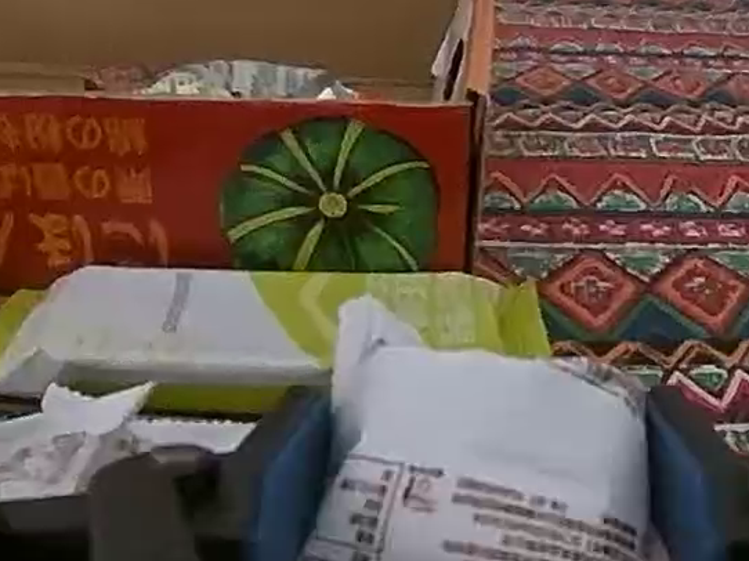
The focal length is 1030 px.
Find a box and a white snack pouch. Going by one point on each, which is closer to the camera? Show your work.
Box: at (33, 176), depth ≈ 26.9 cm
White snack pouch: at (485, 513), depth ≈ 10.9 cm
Depths: 10.9 < 26.9
Closer: white snack pouch
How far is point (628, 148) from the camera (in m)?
0.435
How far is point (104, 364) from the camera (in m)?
0.239
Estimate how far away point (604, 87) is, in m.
0.513
